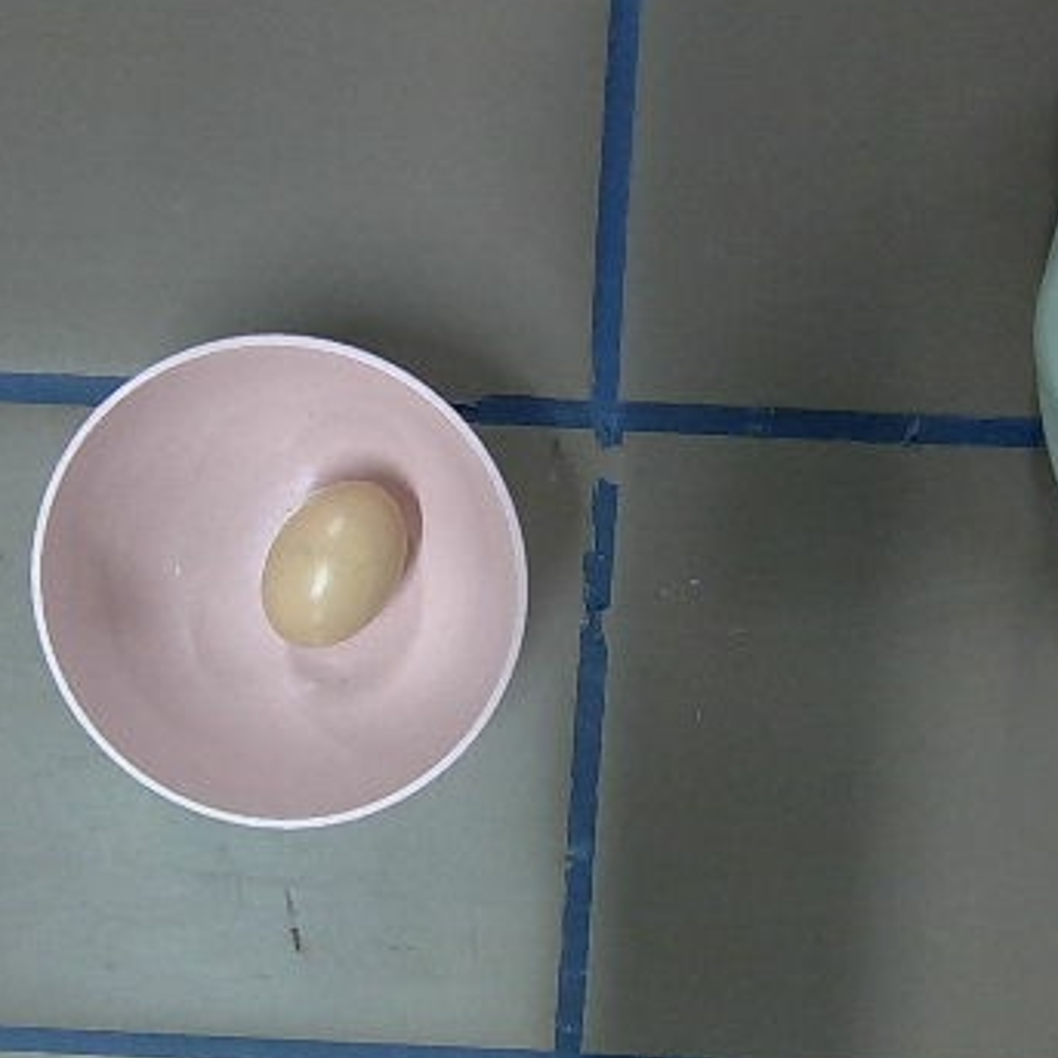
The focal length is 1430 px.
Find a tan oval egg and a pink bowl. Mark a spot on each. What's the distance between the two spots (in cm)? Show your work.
Tan oval egg: at (334, 566), depth ~ 46.0 cm
Pink bowl: at (257, 732), depth ~ 47.5 cm
Offset in the image plane ~ 6.0 cm
Depth offset = 47.5 - 46.0 = 1.5 cm
Total distance = sqrt(offset in the image plane**2 + depth offset**2) = sqrt(6.0**2 + 1.5**2) = 6.2 cm
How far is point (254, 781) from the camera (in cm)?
45.7
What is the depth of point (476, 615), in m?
0.467
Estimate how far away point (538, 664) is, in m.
0.505
